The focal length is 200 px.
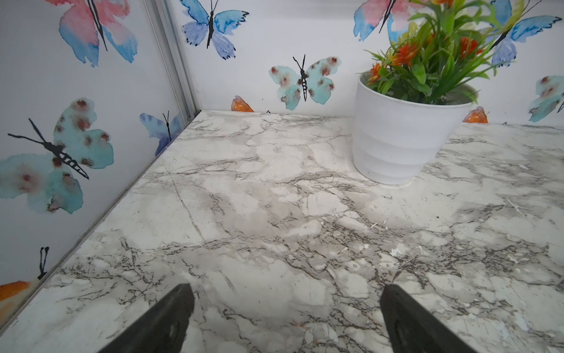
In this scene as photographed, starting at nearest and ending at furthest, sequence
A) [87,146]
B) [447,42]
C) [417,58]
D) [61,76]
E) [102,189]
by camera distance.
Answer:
[447,42]
[417,58]
[61,76]
[87,146]
[102,189]

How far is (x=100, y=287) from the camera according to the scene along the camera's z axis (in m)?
0.185

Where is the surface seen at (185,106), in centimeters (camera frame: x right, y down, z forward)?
(-24.3, -16.8, 48.4)

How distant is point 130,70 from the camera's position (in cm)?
34.4

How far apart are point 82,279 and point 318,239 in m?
0.237

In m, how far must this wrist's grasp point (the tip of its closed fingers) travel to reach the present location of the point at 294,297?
0.099

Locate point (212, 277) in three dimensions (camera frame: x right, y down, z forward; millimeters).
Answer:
(-70, 89, 192)

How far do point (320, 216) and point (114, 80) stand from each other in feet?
1.246

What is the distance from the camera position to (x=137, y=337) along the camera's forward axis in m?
0.063

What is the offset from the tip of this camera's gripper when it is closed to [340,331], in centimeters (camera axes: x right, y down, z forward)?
(4.5, 6.6, 6.7)

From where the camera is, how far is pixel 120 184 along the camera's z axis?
337mm

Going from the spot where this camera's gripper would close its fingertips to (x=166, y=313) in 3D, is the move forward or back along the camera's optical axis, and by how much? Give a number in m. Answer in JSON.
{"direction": "back", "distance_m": 0.019}

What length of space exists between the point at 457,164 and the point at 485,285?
0.200 m

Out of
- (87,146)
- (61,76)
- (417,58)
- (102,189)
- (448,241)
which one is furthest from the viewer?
(102,189)

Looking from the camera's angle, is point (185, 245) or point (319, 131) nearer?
point (185, 245)

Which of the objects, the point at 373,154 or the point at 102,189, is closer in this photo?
the point at 373,154

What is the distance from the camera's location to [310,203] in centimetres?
26.0

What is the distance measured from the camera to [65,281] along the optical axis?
0.188 metres

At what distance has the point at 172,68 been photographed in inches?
17.03

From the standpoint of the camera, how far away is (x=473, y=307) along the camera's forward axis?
17.4cm

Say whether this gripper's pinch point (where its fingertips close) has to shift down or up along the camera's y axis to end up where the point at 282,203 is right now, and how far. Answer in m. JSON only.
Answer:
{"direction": "up", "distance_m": 0.022}

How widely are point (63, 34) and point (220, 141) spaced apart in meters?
0.224

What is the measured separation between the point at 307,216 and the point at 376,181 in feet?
0.388

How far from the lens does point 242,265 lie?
0.201 metres

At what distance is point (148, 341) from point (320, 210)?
0.207 metres

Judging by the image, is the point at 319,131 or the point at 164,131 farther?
the point at 164,131

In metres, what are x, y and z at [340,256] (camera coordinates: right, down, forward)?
(0.059, 0.076, 0.208)
